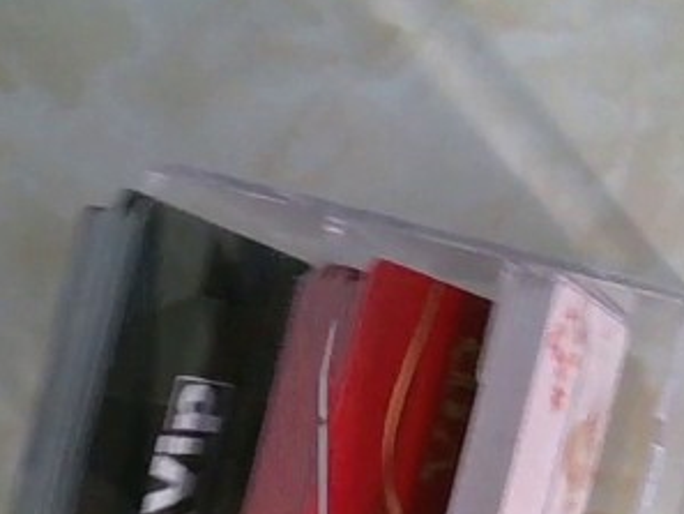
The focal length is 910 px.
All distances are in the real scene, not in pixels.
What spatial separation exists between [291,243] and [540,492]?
2.69 inches

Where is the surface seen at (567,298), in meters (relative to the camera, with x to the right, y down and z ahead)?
(0.040, 0.008, 0.164)

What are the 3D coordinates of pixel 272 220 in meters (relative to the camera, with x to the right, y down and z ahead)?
(-0.017, -0.009, 0.227)

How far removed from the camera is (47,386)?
14.5cm

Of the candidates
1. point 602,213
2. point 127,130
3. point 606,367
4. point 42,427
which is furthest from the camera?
point 127,130

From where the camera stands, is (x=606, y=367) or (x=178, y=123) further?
(x=178, y=123)

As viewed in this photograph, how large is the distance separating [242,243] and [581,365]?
0.070 m

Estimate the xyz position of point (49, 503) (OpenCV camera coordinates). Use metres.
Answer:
(-0.047, 0.040, 0.141)

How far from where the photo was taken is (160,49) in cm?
23.8

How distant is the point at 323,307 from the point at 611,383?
7.6 cm

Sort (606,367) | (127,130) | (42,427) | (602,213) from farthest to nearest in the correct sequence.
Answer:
(127,130) → (602,213) → (606,367) → (42,427)

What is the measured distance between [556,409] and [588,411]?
2.1 cm

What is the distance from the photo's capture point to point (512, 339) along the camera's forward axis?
159 mm

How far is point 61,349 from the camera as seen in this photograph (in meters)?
0.145

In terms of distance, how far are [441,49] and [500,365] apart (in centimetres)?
9.7

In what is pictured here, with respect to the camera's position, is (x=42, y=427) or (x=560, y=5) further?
(x=560, y=5)

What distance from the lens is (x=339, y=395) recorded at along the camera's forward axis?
0.510ft

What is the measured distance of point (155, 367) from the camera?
15.4 cm

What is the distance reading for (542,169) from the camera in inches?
8.65

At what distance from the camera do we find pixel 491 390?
158mm

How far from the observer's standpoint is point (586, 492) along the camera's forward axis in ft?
0.641

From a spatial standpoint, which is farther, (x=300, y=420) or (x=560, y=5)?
(x=560, y=5)

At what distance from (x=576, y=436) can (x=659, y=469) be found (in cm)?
3.5
